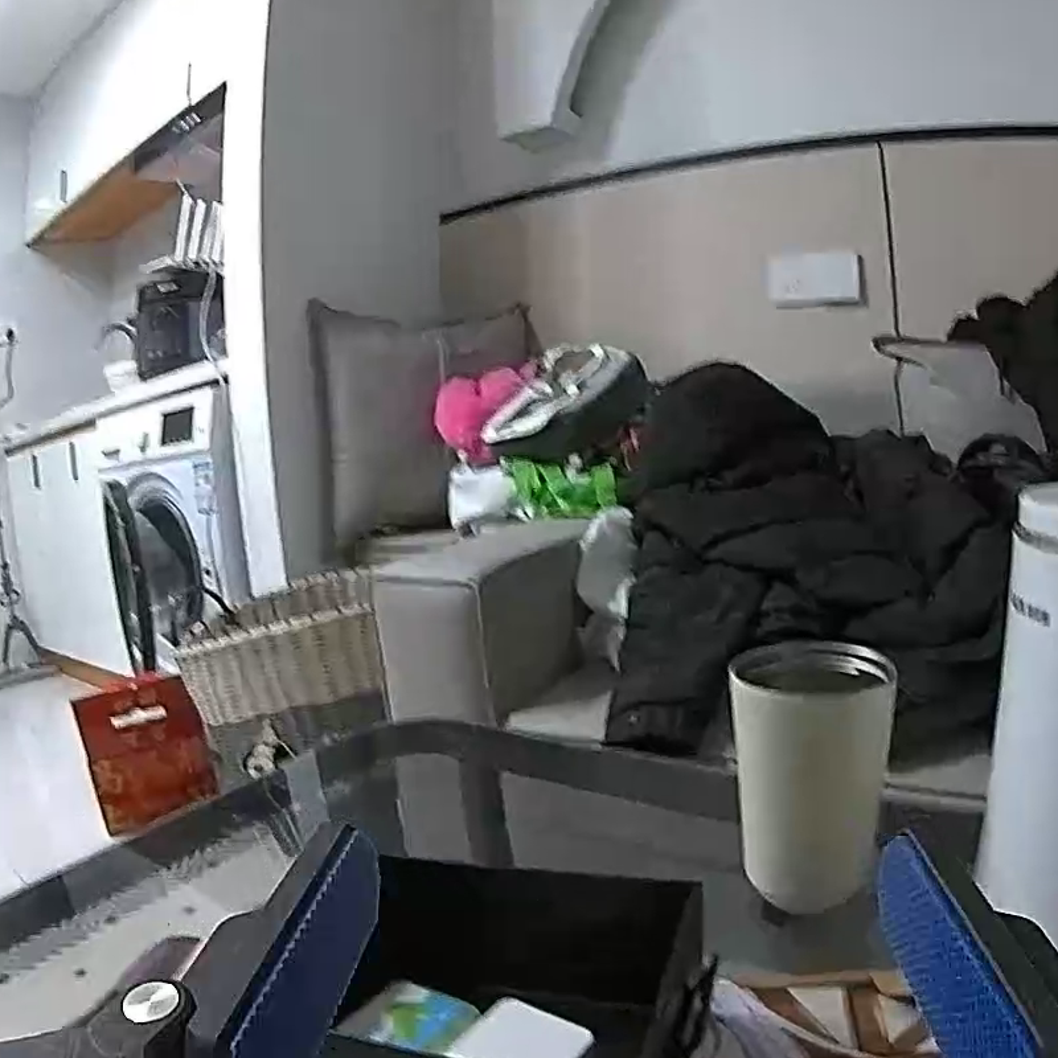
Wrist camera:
1. Reading the picture like a line of English text, which of the cup or the green-white pack would you reach first?
the green-white pack
2. If the green-white pack is dragged toward the cup, which side of the green-white pack trails, right or left?
left
